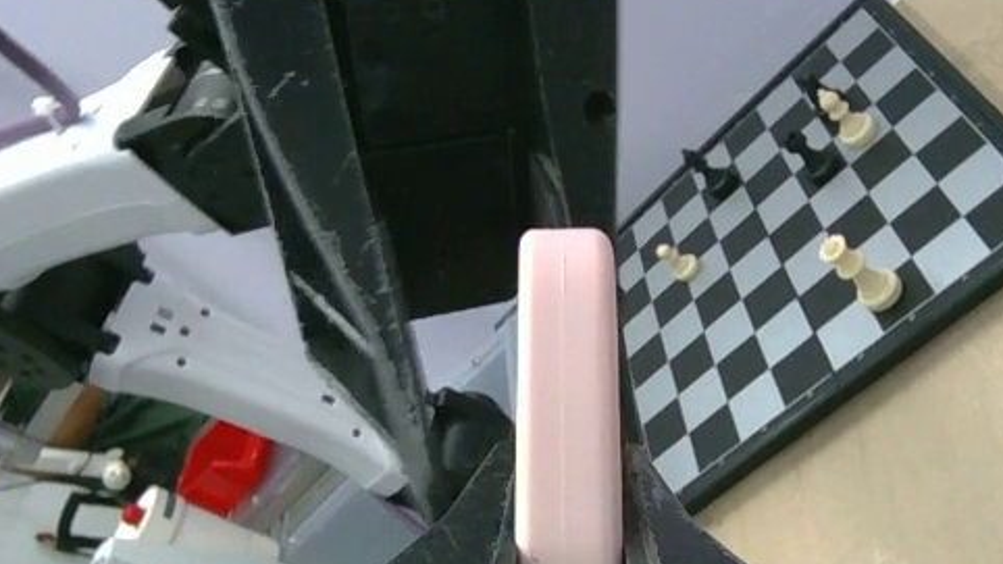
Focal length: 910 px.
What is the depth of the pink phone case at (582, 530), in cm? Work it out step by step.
Physical size ≈ 1.1 cm
Opposite edges: (517, 531), (621, 530)
Apparent size = √((621 - 517)² + (531 - 530)²) = 104 px
Distance = focal length × physical size / apparent size = 910 × 1.1 / 104 = 9.6 cm
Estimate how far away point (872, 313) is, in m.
0.523
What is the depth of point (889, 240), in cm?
54.0
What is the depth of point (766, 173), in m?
0.670
